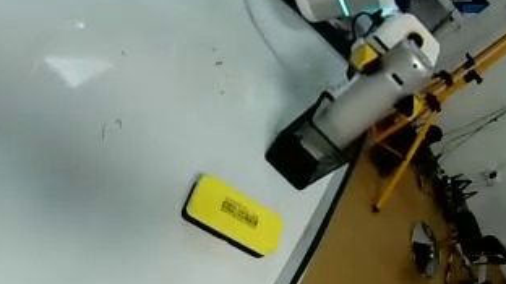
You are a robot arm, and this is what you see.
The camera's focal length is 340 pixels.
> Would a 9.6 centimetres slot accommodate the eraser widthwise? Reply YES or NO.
YES
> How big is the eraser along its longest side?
about 11.7 centimetres
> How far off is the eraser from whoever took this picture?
about 36.4 centimetres
